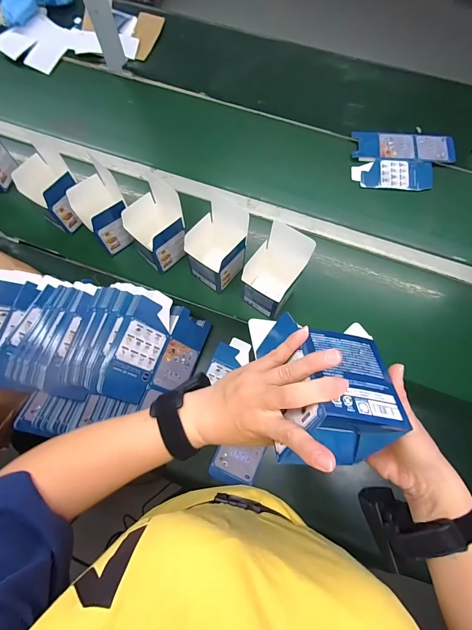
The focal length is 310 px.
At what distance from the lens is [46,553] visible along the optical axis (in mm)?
228

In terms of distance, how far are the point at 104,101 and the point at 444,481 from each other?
995 millimetres

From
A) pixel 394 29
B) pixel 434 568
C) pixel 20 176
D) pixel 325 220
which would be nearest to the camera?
pixel 434 568

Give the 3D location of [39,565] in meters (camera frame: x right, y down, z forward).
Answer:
(-0.137, 0.174, 0.216)

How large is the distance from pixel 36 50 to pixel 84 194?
1.884 feet

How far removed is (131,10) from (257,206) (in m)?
0.70

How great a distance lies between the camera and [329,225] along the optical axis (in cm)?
68.5

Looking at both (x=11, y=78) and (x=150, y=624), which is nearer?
(x=150, y=624)

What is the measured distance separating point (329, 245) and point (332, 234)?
2.4cm

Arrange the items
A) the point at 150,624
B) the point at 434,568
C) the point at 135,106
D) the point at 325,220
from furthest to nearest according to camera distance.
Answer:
the point at 135,106 > the point at 325,220 > the point at 434,568 > the point at 150,624

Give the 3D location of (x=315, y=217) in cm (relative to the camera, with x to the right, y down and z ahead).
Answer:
(18.0, -22.3, 70.6)

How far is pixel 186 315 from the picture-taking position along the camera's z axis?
0.56m

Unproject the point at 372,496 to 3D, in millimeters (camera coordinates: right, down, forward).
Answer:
(147, 195, 333)

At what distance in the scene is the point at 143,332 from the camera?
50.1cm

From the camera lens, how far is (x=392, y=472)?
0.993 ft

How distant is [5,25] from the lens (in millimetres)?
835

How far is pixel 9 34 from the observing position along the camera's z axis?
0.82 metres

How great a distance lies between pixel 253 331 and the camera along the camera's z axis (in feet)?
1.27

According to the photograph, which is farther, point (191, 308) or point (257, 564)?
point (191, 308)

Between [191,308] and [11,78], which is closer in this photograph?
[191,308]

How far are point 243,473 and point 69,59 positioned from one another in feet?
3.57

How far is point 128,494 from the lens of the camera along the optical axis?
2.434 feet

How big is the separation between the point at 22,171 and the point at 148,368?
0.44 meters
